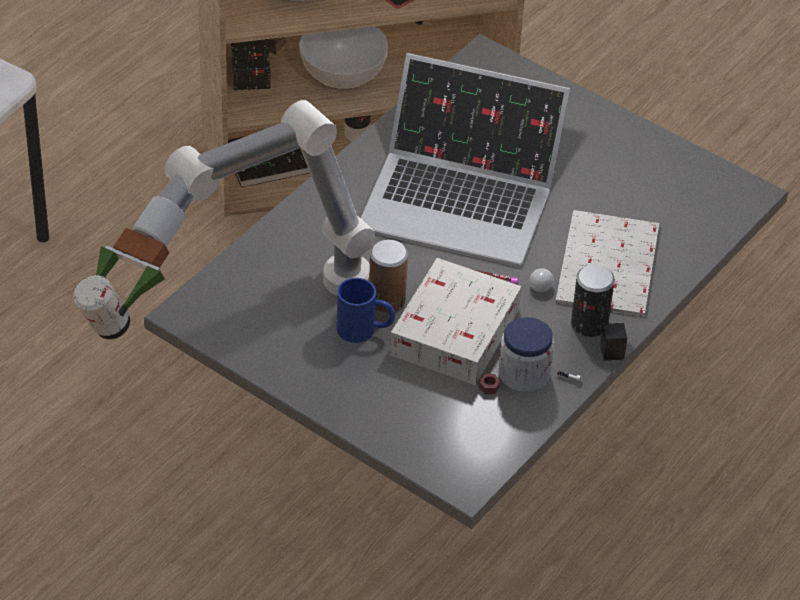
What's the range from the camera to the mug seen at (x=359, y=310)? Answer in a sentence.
The image puts the mug seen at (x=359, y=310) at a depth of 4.16 m.
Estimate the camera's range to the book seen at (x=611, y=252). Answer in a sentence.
From where the picture was taken, the book seen at (x=611, y=252) is about 4.38 m away.
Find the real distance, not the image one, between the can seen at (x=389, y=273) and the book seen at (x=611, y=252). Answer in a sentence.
The vector from the can seen at (x=389, y=273) to the book seen at (x=611, y=252) has a length of 0.44 m.
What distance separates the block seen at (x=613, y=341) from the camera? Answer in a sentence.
The block seen at (x=613, y=341) lies at roughly 4.18 m from the camera.
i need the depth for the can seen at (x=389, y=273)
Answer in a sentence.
Looking through the camera, the can seen at (x=389, y=273) is about 4.20 m away.
